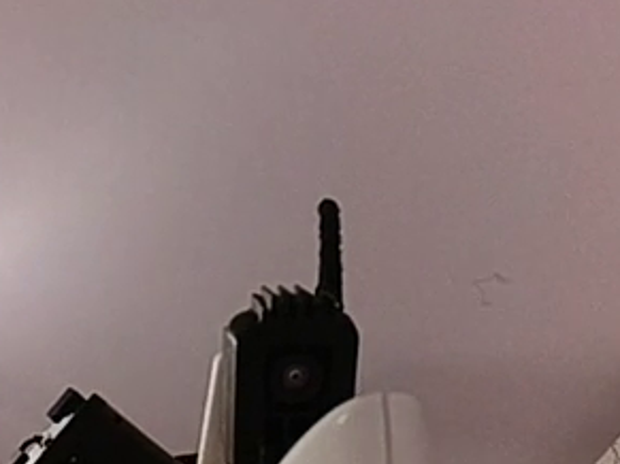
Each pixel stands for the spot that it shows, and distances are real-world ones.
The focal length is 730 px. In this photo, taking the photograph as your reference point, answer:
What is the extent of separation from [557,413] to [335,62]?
44.8 centimetres

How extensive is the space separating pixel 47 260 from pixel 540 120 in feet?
1.85

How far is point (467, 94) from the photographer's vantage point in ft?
2.42

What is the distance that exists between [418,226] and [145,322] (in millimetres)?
315

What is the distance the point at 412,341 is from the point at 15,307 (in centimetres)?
45.6

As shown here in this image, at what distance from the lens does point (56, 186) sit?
79.0 centimetres

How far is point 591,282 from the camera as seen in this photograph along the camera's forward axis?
0.74m

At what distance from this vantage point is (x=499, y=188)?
0.74 metres

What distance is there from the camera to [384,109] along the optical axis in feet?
2.45

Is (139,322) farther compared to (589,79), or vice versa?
(139,322)

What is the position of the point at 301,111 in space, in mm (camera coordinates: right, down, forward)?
(-9, -126, 756)

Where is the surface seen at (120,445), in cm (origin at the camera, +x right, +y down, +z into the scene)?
(-7.3, 8.3, 26.7)

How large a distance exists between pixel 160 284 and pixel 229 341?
1.978ft

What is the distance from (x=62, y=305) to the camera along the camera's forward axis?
31.46 inches

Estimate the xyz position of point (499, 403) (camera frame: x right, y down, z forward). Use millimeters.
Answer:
(205, 186, 756)

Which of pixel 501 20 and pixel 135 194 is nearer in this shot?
pixel 501 20

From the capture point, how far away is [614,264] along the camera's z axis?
2.406ft

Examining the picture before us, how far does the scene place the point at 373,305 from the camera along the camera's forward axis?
76.3 cm

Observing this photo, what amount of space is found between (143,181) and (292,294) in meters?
0.61

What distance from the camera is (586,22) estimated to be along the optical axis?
0.72m
